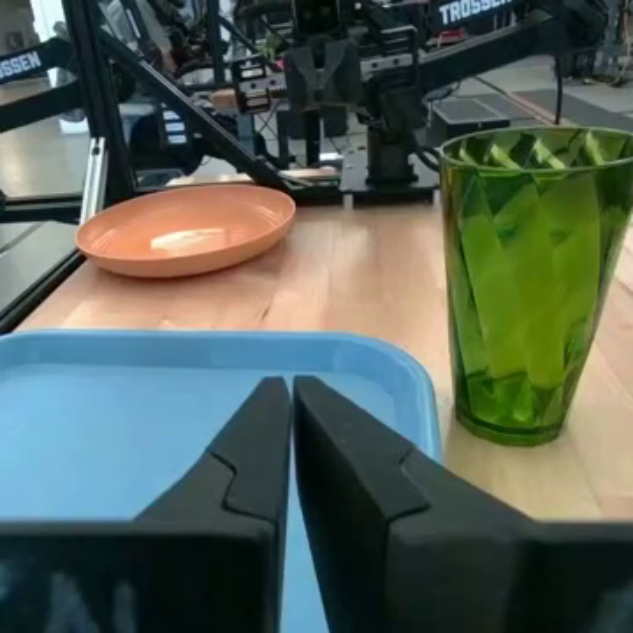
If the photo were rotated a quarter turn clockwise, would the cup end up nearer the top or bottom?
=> bottom
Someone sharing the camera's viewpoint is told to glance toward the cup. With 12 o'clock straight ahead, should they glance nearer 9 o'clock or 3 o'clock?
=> 3 o'clock
